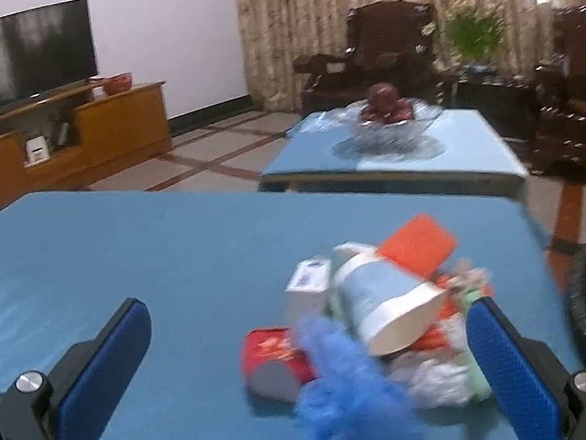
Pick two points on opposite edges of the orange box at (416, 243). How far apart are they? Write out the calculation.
Actual span ≈ 6.7 cm
Edges: (397, 230), (445, 262)
Span in pixels = √((445 - 397)² + (262 - 230)²) = 58 px
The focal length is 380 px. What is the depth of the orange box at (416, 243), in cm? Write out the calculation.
Depth = focal length · actual span / span in pixels = 380 · 6.7 / 58 = 43.9 cm
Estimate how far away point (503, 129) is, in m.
2.164
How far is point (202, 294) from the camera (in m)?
0.461
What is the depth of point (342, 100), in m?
2.502
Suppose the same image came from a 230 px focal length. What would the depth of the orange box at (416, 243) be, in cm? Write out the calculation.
Depth = focal length · actual span / span in pixels = 230 · 6.7 / 58 = 26.6 cm
